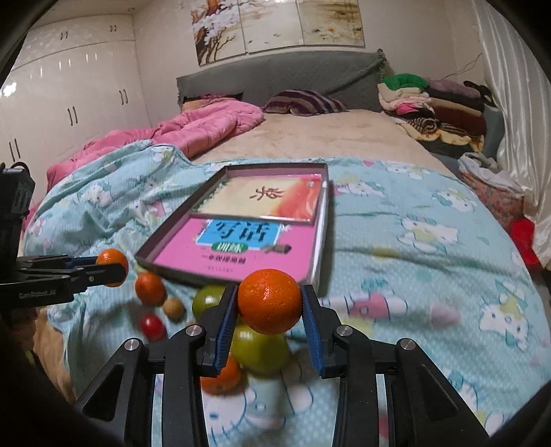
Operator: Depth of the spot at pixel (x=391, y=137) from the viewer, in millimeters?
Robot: The camera is 689mm from the spot at pixel (x=391, y=137).
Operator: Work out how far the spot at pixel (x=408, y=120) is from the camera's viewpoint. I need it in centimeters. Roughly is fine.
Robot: 109cm from the camera.
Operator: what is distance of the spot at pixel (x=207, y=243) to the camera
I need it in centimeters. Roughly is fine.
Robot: It's roughly 29cm from the lens.
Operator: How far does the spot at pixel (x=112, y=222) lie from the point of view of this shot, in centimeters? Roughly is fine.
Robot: 36cm.
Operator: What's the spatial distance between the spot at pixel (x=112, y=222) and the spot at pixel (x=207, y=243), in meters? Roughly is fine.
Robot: I'd say 0.26m.
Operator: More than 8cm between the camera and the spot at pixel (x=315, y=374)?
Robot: Yes.
